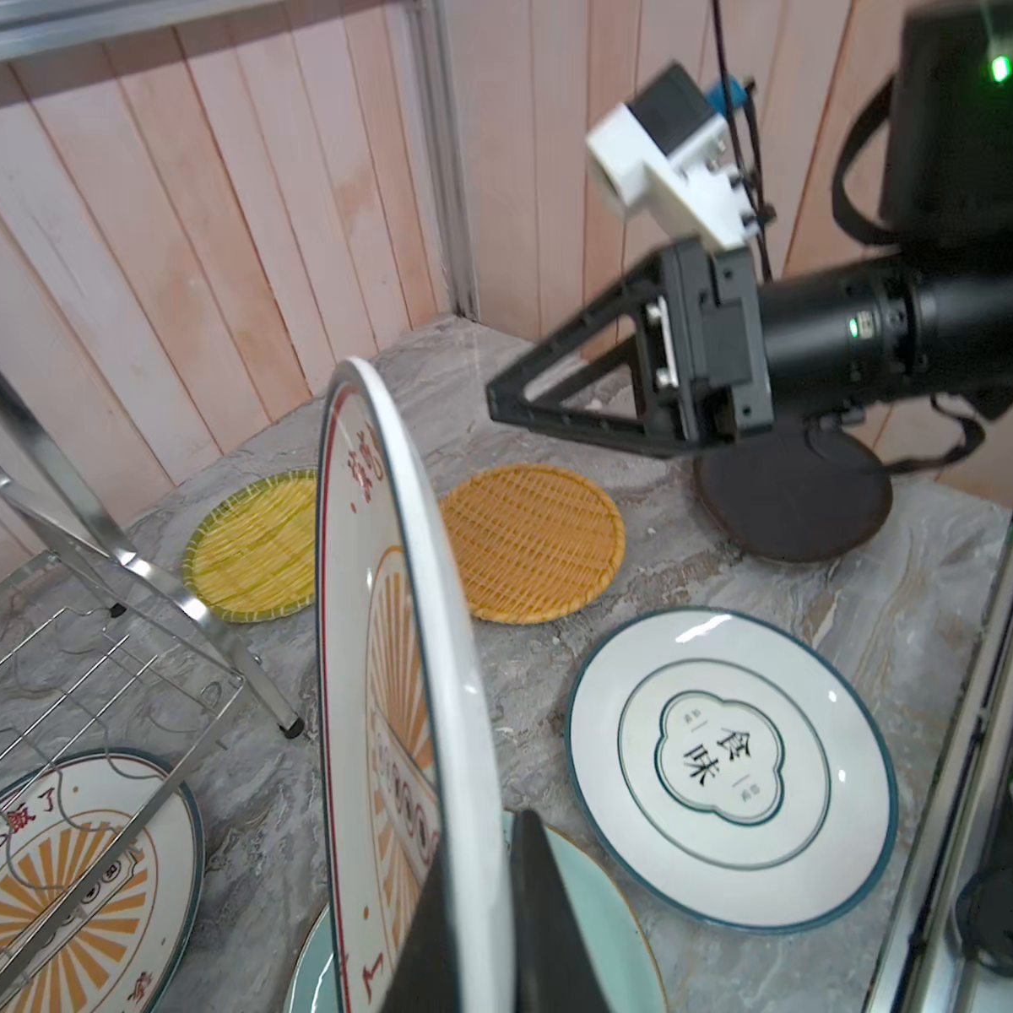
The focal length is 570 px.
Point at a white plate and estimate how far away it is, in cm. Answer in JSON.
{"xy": [735, 778], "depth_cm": 36.9}
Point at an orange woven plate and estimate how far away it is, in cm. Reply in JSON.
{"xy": [533, 525], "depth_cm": 52.8}
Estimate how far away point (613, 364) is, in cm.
21.8
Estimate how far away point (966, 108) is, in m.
0.172
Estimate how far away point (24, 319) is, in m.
0.504
